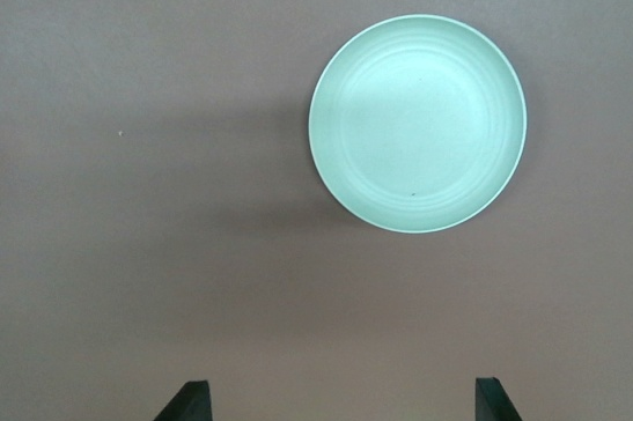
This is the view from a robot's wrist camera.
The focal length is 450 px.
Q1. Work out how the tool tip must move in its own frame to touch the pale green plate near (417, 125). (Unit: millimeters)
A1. right by 61 millimetres, up by 128 millimetres, forward by 333 millimetres

